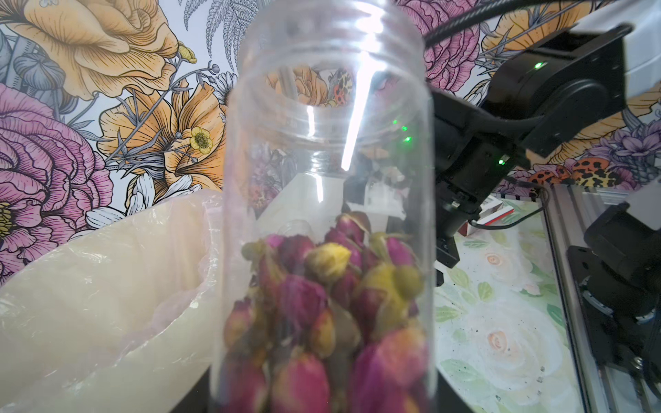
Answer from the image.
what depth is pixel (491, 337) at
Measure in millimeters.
346 mm
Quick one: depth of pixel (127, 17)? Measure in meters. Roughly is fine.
0.45 m
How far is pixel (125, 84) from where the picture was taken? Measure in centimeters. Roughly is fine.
46 cm
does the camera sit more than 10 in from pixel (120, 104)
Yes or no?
yes
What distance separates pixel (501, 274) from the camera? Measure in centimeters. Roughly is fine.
42 cm
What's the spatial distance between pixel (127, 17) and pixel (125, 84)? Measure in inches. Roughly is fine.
5 in
